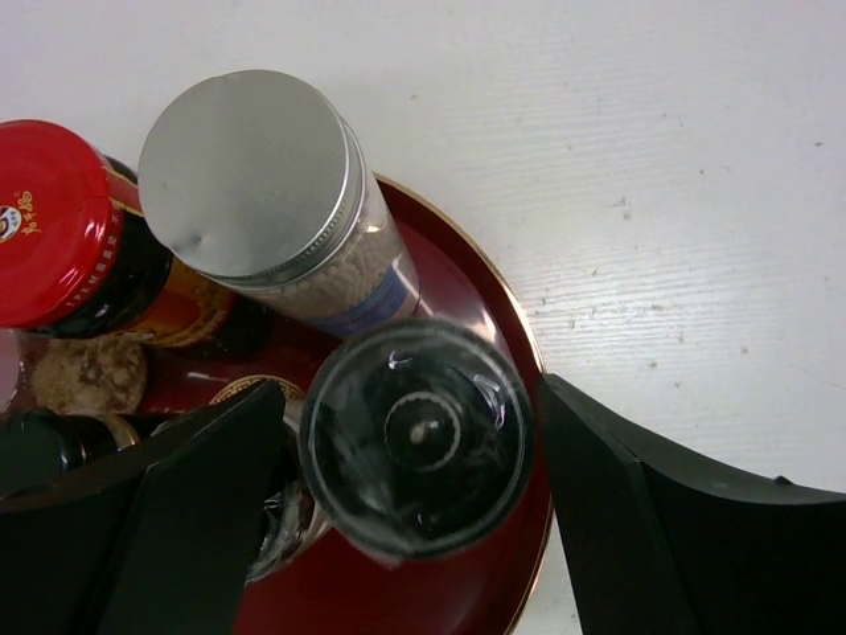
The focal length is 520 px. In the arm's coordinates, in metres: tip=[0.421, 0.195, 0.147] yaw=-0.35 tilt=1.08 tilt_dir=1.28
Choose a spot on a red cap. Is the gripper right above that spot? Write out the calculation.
Red cap: at (60, 217)
Spot straight below the gripper: (407, 389)
Error right in the picture ≈ -0.100 m
Error up in the picture ≈ 0.051 m
Picture right, in the arm's axes = (cos(yaw), sin(yaw)) = (cos(-0.35), sin(-0.35)) = (0.939, -0.343)
Picture up, in the arm's axes = (-sin(yaw), cos(yaw)) = (0.343, 0.939)
Move = error right × picture right + error up × picture up = -0.100 × (0.939, -0.343) + 0.051 × (0.343, 0.939) = (-0.076, 0.082) m
New position = tip + move = (0.421, 0.195) + (-0.076, 0.082) = (0.345, 0.277) m
Distance to move = √((-0.076)² + 0.082²) = 0.112 m
Lined up (within 0.02 m)? 0.112 ≥ 0.02, so no
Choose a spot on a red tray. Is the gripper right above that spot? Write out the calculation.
Red tray: at (333, 592)
Spot straight below the gripper: (407, 389)
Error right in the picture ≈ -0.058 m
Error up in the picture ≈ -0.091 m
Picture right, in the arm's axes = (cos(yaw), sin(yaw)) = (cos(-0.35), sin(-0.35)) = (0.939, -0.343)
Picture up, in the arm's axes = (-sin(yaw), cos(yaw)) = (0.343, 0.939)
Move = error right × picture right + error up × picture up = -0.058 × (0.939, -0.343) + (-0.091) × (0.343, 0.939) = (-0.086, -0.066) m
New position = tip + move = (0.421, 0.195) + (-0.086, -0.066) = (0.335, 0.129) m
Distance to move = √((-0.086)² + (-0.066)²) = 0.108 m
Lined up (within 0.02 m)? 0.108 ≥ 0.02, so no
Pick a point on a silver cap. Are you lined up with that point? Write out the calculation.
Silver cap: at (251, 171)
Spot straight below the gripper: (407, 389)
Error right in the picture ≈ -0.034 m
Error up in the picture ≈ 0.053 m
Picture right, in the arm's axes = (cos(yaw), sin(yaw)) = (cos(-0.35), sin(-0.35)) = (0.939, -0.343)
Picture up, in the arm's axes = (-sin(yaw), cos(yaw)) = (0.343, 0.939)
Move = error right × picture right + error up × picture up = -0.034 × (0.939, -0.343) + 0.053 × (0.343, 0.939) = (-0.014, 0.061) m
New position = tip + move = (0.421, 0.195) + (-0.014, 0.061) = (0.407, 0.256) m
Distance to move = √((-0.014)² + 0.061²) = 0.063 m
Lined up (within 0.02 m)? 0.063 ≥ 0.02, so no
